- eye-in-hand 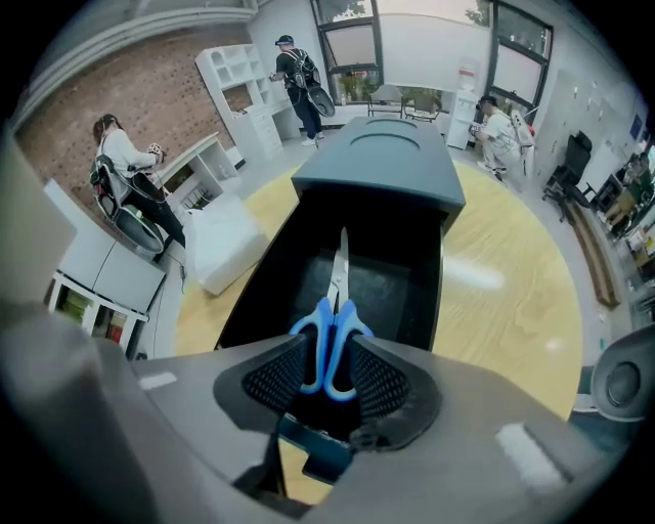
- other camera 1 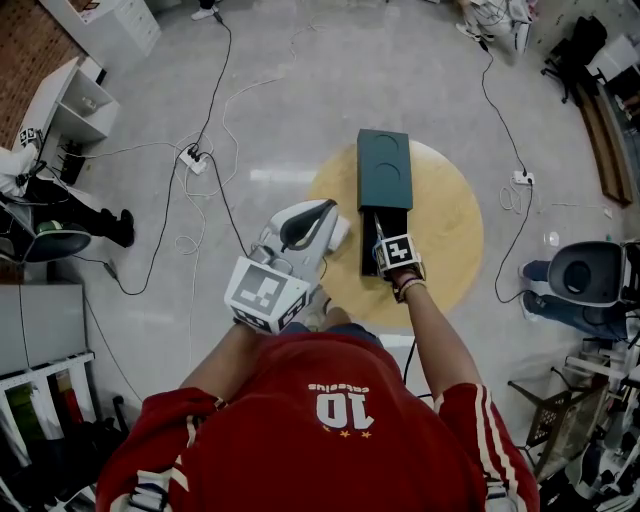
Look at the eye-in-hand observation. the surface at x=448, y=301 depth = 0.13 m
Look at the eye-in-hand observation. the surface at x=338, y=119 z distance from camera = 2.13 m
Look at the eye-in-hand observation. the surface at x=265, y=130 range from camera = 1.69 m
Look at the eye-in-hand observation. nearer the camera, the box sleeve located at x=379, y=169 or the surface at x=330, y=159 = The box sleeve located at x=379, y=169
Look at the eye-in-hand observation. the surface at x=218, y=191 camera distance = 1.62 m
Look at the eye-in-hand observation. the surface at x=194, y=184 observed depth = 1.48 m
